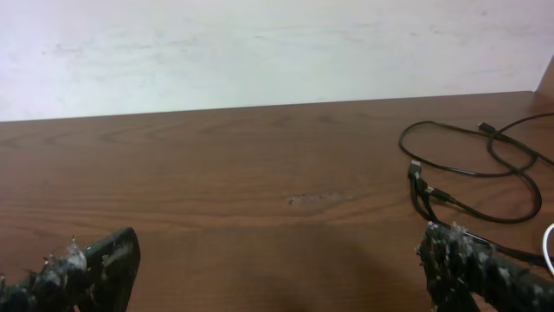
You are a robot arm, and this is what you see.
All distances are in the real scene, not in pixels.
For the log: distance between the point at (447, 23) and the point at (438, 118)? Answer in a sentence.
I get 7.1 inches.
4.5 inches — is the point at (305, 292) closer than that to the camera? Reply YES or NO.
NO
Any idea how far the point at (121, 239) is from the point at (358, 98)? Tell me briefly.
About 22.9 inches.
How far away does the point at (358, 98) sit from the point where this was shot? Answer in a sentence.
It's about 23.6 inches away.
Work out whether the point at (533, 124) or the point at (121, 239) is the more distant one. Answer in a sentence.
The farther one is the point at (533, 124).
Roughly how far is the point at (305, 292) from the point at (299, 22) in the actual scene? Answer in a sentence.
It's about 18.0 inches.
